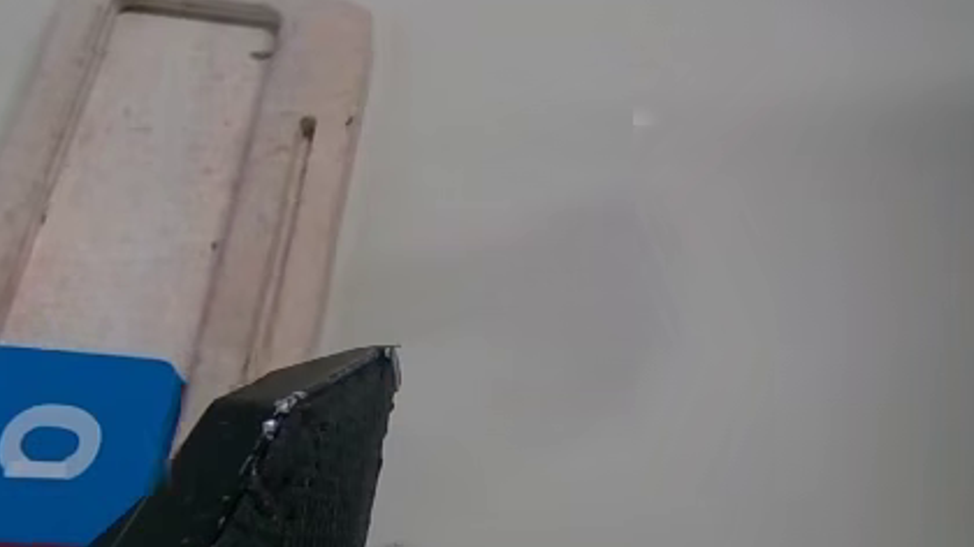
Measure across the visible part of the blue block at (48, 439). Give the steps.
Physical size ≈ 3.0 cm
Edge pixels: (40, 543), (55, 351)
Size in the image = sqrt((55 - 40)^2 + (543 - 351)^2) = 193 px
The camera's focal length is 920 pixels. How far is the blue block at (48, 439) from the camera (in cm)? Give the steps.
Distance from the camera = focal length * physical size / size in the image = 920 * 3.0 / 193 = 14.3 cm
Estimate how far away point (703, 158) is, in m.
0.186
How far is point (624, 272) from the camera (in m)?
0.172
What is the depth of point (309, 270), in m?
0.160
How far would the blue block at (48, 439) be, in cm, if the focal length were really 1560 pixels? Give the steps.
Distance from the camera = focal length * physical size / size in the image = 1560 * 3.0 / 193 = 24.2 cm
